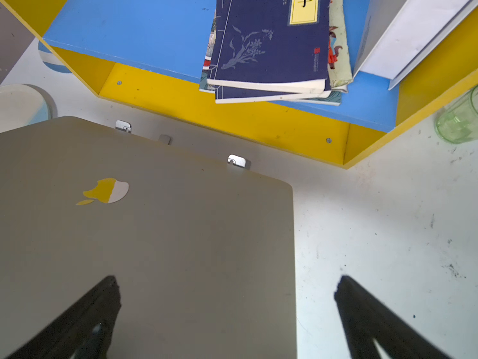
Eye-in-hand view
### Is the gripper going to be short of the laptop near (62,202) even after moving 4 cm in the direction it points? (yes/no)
Yes.

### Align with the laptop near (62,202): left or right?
Left, I think.

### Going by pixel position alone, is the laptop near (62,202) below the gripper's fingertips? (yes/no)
No.

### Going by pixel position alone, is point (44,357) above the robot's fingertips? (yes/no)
No.

